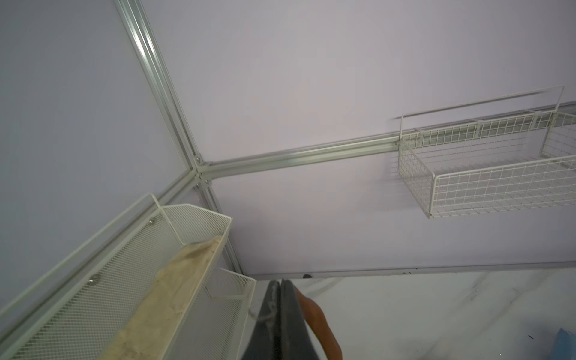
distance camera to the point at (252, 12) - 380 millimetres
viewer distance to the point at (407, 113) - 423 millimetres
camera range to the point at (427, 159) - 454 millimetres
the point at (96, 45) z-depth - 342 millimetres
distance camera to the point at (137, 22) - 401 millimetres
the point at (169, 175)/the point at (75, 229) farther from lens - the point at (169, 175)
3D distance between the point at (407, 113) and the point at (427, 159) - 111 millimetres
